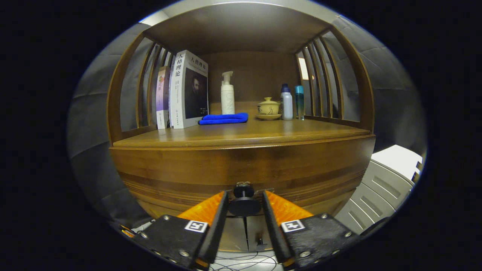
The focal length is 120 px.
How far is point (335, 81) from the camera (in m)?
0.23
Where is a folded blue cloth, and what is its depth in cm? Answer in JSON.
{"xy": [224, 118], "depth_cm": 34.4}
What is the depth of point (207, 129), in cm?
25.9
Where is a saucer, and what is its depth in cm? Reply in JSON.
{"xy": [269, 117], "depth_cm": 37.0}
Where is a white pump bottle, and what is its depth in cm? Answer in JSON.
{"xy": [227, 94], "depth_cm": 36.2}
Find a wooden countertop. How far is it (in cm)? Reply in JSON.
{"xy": [286, 134], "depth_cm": 17.7}
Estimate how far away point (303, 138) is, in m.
0.16
